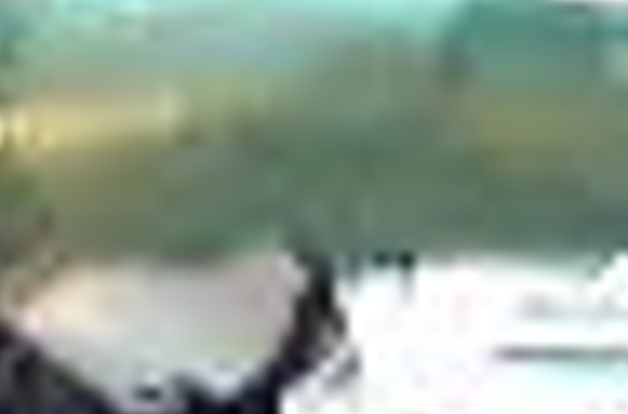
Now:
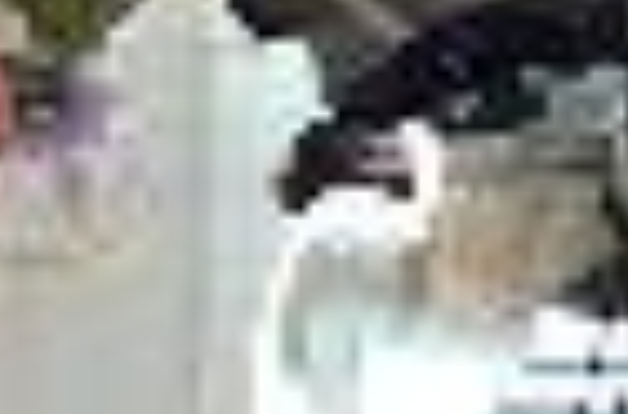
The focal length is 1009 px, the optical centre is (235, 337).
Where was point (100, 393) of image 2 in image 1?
hidden
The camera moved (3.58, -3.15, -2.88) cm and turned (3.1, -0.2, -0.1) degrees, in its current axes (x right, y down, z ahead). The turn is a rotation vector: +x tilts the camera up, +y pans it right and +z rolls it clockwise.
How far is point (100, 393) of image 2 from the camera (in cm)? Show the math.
Match in image 1: hidden, so can't triangulate
Depth ≈ 324.5 cm
